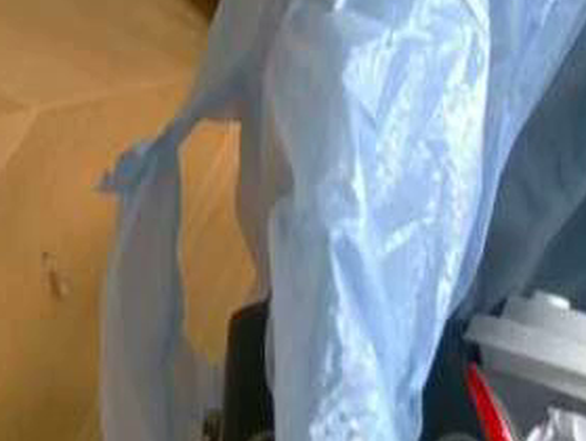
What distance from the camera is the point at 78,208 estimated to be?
52.0cm

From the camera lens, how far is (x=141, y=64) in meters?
0.592

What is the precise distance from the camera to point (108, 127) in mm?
558

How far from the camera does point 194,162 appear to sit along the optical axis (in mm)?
542

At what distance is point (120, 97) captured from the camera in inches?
22.57

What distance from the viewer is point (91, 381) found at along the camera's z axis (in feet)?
1.526

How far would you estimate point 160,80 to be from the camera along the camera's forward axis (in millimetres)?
588

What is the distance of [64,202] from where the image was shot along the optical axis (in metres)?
0.520
